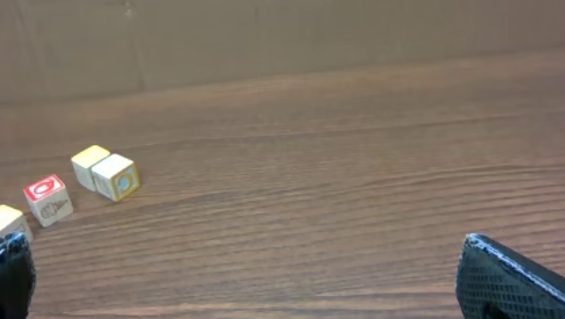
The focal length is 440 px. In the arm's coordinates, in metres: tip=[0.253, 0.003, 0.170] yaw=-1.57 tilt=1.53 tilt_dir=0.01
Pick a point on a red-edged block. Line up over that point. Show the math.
Red-edged block: pixel (46, 193)
Spot straight below the gripper: below the image
Gap right in the image ≈ -0.199 m
Gap up in the image ≈ 0.240 m
Image right, in the arm's axes = (cos(yaw), sin(yaw)) = (cos(-1.57), sin(-1.57)) = (0.001, -1.000)
Image up, in the arm's axes = (-sin(yaw), cos(yaw)) = (1.000, 0.001)
Move = gap right · image right + gap up · image up = -0.199 · (0.001, -1.000) + 0.240 · (1.000, 0.001) = (0.240, 0.199) m
New position = tip + move = (0.253, 0.003) + (0.240, 0.199) = (0.493, 0.202) m
Length of the move = √(0.240² + 0.199²) = 0.312 m
Lined up before moving (within 0.02 m)? 0.312 ≥ 0.02, so no
